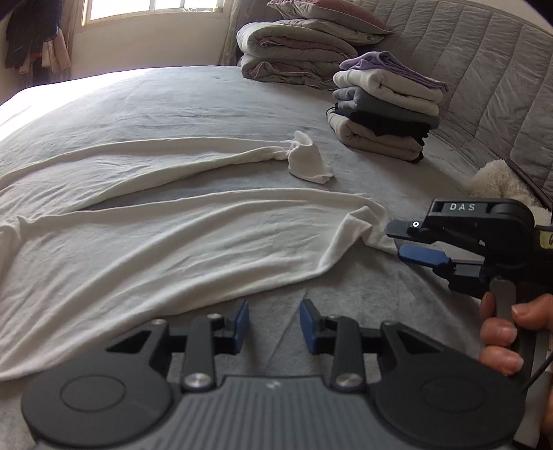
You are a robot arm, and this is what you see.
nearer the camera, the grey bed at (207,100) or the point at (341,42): the grey bed at (207,100)
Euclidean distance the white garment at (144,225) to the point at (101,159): 0.169 meters
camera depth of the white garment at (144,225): 0.213 meters
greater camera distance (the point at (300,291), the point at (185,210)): the point at (185,210)
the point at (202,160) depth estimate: 0.288 meters
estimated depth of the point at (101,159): 0.283 meters
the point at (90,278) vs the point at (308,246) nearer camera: the point at (90,278)
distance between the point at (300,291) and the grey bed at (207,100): 0.565 meters
